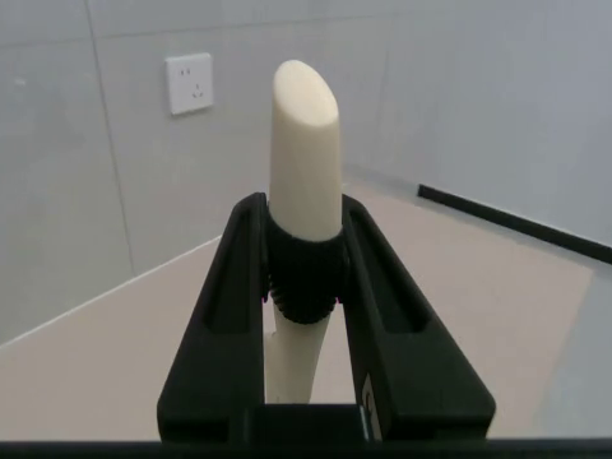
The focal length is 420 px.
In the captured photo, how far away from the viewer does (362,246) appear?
0.100 m

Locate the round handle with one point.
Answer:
[304,128]

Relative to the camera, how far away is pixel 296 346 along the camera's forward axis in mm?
116

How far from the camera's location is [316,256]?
3.60 inches

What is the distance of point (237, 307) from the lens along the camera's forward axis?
0.081 m

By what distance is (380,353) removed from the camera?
71 millimetres

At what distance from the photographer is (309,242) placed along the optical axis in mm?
91
